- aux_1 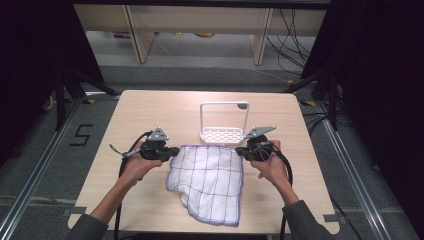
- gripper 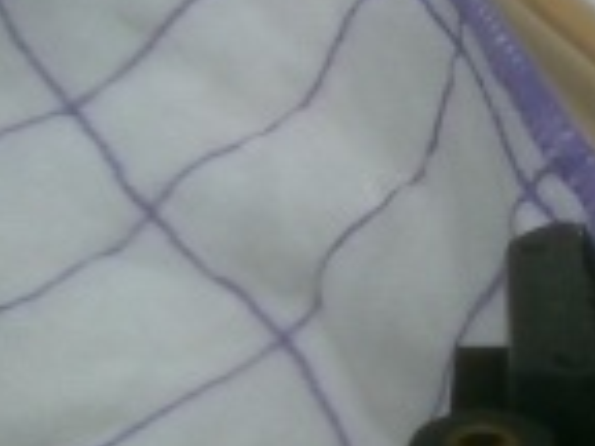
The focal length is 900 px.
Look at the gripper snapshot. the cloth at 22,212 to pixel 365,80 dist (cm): 8.4
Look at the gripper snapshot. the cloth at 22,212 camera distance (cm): 22.5
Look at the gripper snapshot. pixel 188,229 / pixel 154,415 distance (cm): 4.3
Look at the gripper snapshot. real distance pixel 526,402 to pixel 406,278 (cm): 11.5
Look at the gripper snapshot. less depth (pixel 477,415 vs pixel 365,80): pixel 477,415
